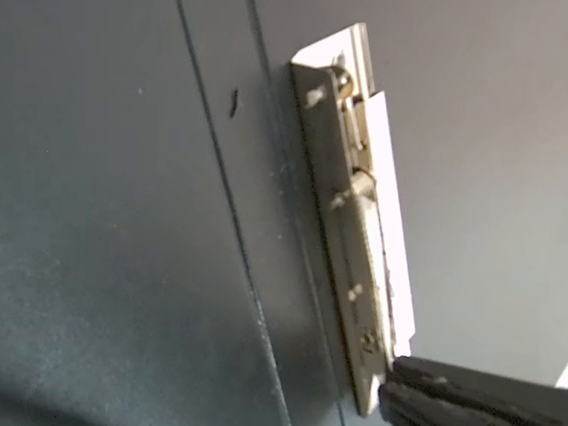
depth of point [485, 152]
That's 20.9 cm.

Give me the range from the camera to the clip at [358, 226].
I'd estimate 12.9 cm.

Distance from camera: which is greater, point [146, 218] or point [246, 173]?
Point [246, 173], I'd say.

